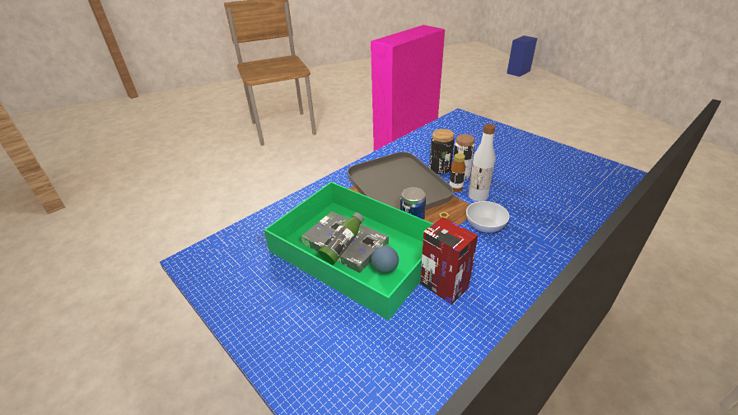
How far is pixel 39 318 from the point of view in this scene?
1.684 m

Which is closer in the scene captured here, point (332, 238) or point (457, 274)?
point (457, 274)

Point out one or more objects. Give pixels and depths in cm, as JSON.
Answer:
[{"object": "bottle", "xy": [483, 165], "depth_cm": 112.0}, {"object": "tray", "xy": [397, 177], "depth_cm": 130.3}, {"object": "box", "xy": [447, 259], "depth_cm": 83.2}, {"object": "jar", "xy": [441, 151], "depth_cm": 125.7}]

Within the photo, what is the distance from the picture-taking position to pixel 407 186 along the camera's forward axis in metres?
1.260

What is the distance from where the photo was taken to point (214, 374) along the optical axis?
1.458 meters

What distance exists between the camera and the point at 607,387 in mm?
1372

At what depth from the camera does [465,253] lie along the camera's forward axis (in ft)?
2.695

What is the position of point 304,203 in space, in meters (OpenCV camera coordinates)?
(-0.177, -0.010, 1.095)

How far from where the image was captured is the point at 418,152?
1432 millimetres

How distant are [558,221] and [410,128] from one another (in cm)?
142.2

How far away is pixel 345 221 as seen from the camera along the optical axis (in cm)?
100.9

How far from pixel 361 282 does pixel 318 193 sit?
0.363 metres

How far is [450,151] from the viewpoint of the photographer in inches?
49.74

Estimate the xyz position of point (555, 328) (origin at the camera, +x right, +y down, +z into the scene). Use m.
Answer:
(0.328, 0.212, 0.702)

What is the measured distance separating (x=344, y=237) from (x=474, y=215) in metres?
0.385

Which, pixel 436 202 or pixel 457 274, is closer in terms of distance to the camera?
pixel 457 274

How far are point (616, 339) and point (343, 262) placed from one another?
3.905 ft

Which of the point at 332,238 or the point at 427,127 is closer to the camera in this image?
the point at 332,238
